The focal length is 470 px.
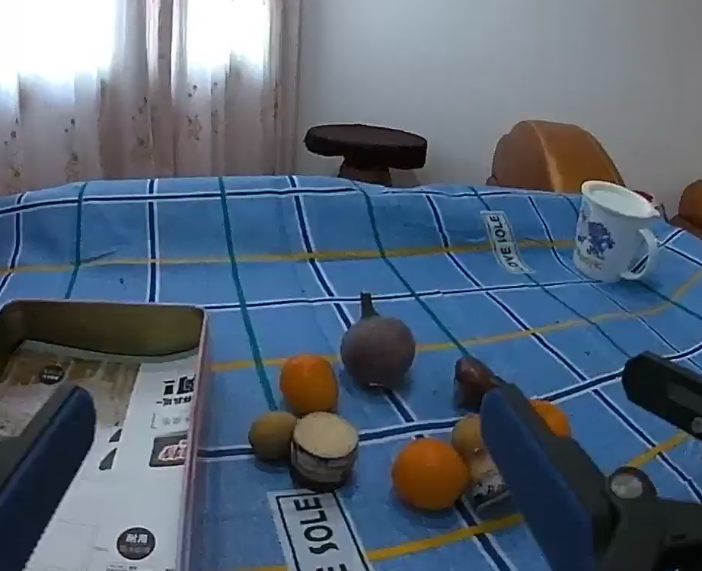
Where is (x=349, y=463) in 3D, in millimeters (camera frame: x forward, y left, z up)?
(223, -1, -89)

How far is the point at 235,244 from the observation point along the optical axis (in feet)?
1.484

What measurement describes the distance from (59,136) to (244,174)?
1.174 meters

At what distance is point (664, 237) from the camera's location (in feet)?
1.726

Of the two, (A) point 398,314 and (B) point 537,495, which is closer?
(B) point 537,495

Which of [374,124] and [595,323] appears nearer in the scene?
[595,323]

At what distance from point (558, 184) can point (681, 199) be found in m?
1.673

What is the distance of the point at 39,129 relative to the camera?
38.85 inches

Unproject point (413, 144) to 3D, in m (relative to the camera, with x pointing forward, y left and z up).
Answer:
(2.138, -0.307, 0.663)

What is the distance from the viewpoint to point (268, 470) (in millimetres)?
234

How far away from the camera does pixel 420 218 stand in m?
0.511

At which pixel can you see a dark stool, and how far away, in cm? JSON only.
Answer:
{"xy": [366, 150], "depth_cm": 210.5}

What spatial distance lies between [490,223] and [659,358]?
1.344 ft

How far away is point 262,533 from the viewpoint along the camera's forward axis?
19.8 centimetres

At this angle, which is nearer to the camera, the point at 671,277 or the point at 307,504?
the point at 307,504

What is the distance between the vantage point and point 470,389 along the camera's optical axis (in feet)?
0.947

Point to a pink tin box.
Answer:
(95,461)

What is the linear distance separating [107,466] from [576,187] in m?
1.430

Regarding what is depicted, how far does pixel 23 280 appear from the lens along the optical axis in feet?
1.187
